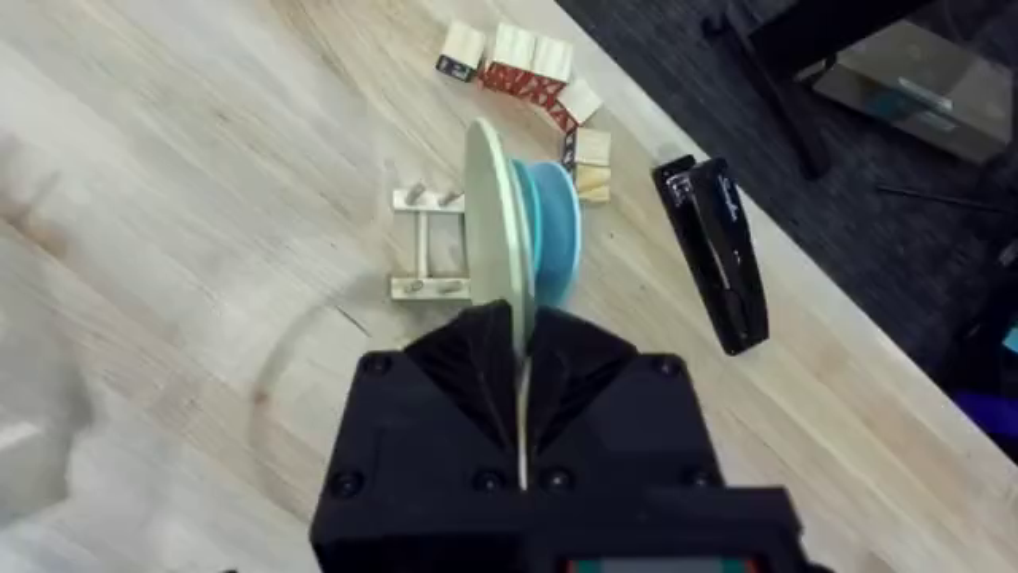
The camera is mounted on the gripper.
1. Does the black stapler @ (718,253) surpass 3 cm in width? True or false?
true
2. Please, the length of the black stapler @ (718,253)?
17.5 cm
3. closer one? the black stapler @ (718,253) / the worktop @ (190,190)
the worktop
